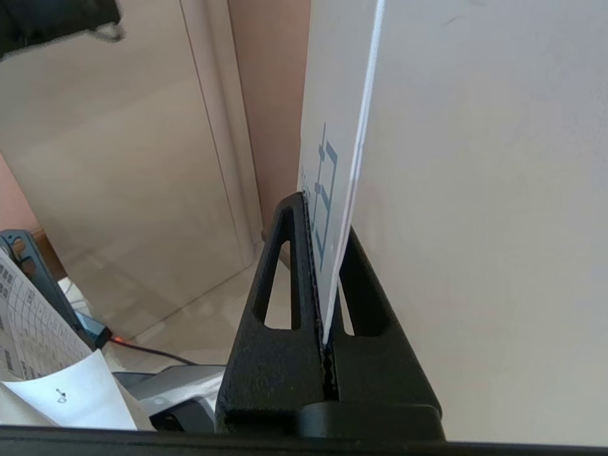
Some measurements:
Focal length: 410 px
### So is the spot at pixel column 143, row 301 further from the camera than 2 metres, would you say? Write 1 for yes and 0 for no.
0

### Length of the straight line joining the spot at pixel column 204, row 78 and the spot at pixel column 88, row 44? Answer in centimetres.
About 17.2 centimetres.

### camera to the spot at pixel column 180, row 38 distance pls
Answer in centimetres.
Around 56.8 centimetres.

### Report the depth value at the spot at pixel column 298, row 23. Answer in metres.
0.549 metres, roughly.

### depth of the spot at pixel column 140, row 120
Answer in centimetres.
That's 63.1 centimetres.

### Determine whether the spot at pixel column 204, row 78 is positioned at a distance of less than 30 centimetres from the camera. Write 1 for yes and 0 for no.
0

